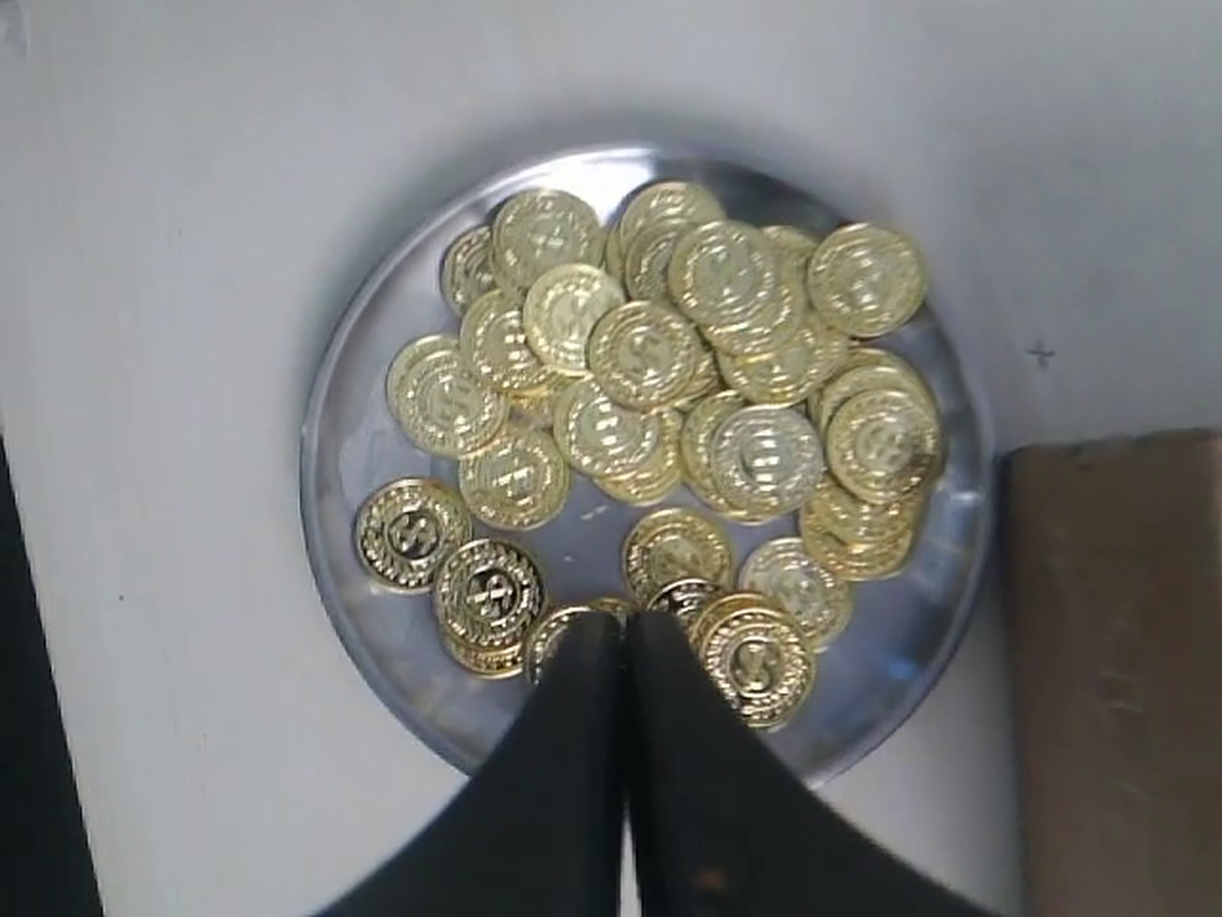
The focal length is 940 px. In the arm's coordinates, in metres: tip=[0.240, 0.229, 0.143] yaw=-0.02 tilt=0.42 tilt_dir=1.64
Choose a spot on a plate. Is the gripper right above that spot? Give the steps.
Plate: at (884, 663)
Where the gripper would land: (623, 566)
Gap right in the picture ≈ 0.076 m
Gap up in the picture ≈ -0.024 m
Picture right, in the arm's axes = (cos(yaw), sin(yaw)) = (cos(-0.02), sin(-0.02)) = (1.000, -0.020)
Picture up, in the arm's axes = (-sin(yaw), cos(yaw)) = (0.020, 1.000)
Move = gap right * picture right + gap up * picture up = 0.076 * (1.000, -0.020) + (-0.024) * (0.020, 1.000) = (0.076, -0.026) m
New position = tip + move = (0.240, 0.229) + (0.076, -0.026) = (0.316, 0.203) m
Length of the move = sqrt(0.076^2 + (-0.026)^2) = 0.080 m
Lined up (within 0.02 m)? 0.080 >= 0.02, so no
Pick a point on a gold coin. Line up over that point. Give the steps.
Gold coin: at (409, 524)
Where the gripper would land: (623, 566)
Gap right in the picture ≈ -0.064 m
Gap up in the picture ≈ 0.012 m
Picture right, in the arm's axes = (cos(yaw), sin(yaw)) = (cos(-0.02), sin(-0.02)) = (1.000, -0.020)
Picture up, in the arm's axes = (-sin(yaw), cos(yaw)) = (0.020, 1.000)
Move = gap right * picture right + gap up * picture up = -0.064 * (1.000, -0.020) + 0.012 * (0.020, 1.000) = (-0.064, 0.013) m
New position = tip + move = (0.240, 0.229) + (-0.064, 0.013) = (0.176, 0.242) m
Length of the move = sqrt((-0.064)^2 + 0.013^2) = 0.065 m
Lined up to begin with (within 0.02 m)? 0.065 >= 0.02, so no
